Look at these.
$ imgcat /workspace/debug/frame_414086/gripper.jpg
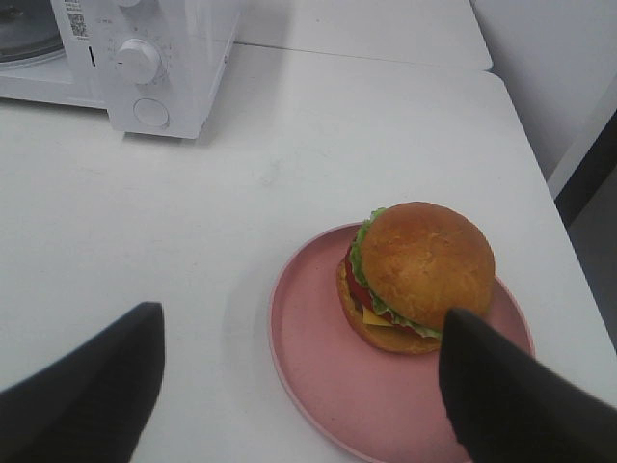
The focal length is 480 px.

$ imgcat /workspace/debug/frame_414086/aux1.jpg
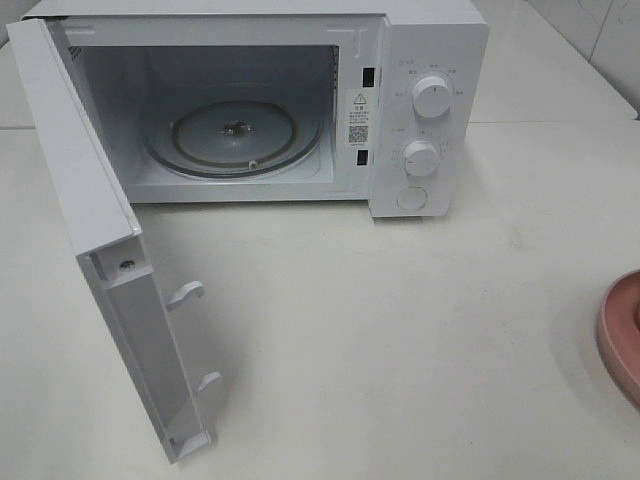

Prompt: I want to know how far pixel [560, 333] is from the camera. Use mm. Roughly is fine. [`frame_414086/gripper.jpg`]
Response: The distance between the camera and pixel [560, 333] comes out to 406 millimeters.

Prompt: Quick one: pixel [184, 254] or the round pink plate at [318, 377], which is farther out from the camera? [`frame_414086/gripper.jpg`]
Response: Of the round pink plate at [318, 377] and pixel [184, 254], the more remote from the camera is pixel [184, 254].

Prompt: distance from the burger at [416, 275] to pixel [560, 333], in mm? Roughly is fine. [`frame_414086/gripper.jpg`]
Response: The distance from the burger at [416, 275] to pixel [560, 333] is 169 millimeters.

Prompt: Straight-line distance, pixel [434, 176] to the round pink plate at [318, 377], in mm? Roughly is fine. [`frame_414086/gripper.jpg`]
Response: The Euclidean distance from pixel [434, 176] to the round pink plate at [318, 377] measures 269 millimeters.

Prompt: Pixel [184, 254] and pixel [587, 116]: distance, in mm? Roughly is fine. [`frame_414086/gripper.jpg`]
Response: Measured in 3D, the distance from pixel [184, 254] to pixel [587, 116] is 480 millimeters.

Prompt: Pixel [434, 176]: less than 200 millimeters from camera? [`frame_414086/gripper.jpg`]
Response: no

